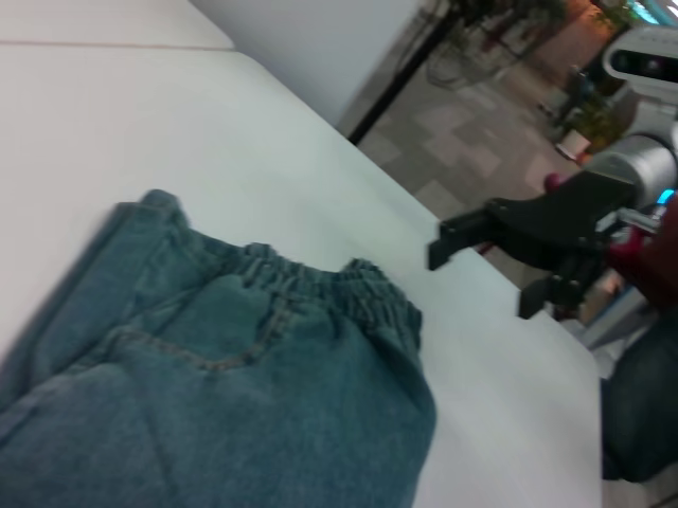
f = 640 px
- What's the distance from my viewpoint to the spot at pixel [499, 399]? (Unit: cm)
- ~56.2 cm
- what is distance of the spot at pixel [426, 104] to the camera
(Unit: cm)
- ~425.9 cm
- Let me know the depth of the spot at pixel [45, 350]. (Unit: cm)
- ~29.5 cm
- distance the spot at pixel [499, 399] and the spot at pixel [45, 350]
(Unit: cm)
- ~39.2 cm
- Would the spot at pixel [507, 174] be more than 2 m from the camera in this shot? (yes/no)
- yes
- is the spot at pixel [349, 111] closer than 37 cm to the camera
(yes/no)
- no
